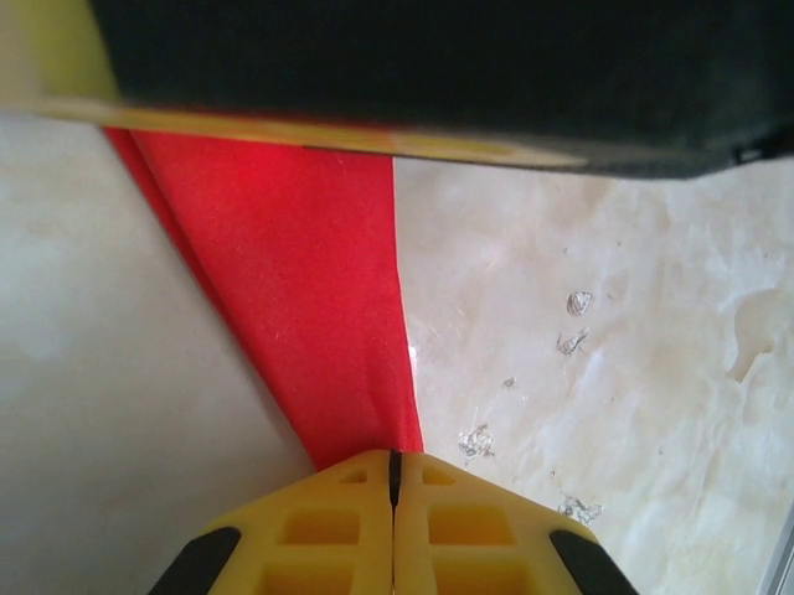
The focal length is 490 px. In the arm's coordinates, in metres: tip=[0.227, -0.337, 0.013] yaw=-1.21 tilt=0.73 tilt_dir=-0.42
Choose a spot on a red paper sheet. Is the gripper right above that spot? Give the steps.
Red paper sheet: pixel (282, 229)
Where the gripper would land: (383, 475)
Gap right in the picture ~ -0.023 m
Gap up in the picture ~ 0.046 m
Picture right, in the arm's axes = (cos(yaw), sin(yaw)) = (cos(-1.21), sin(-1.21)) = (0.353, -0.936)
Picture up, in the arm's axes = (-sin(yaw), cos(yaw)) = (0.936, 0.353)
Move = gap right * picture right + gap up * picture up = -0.023 * (0.353, -0.936) + 0.046 * (0.936, 0.353) = (0.035, 0.038) m
Goal = tip + move = (0.227, -0.337) + (0.035, 0.038) = (0.262, -0.299) m
Distance to move = sqrt(0.035**2 + 0.038**2) = 0.052 m
Lined up (within 0.02 m)? 0.052 >= 0.02, so no
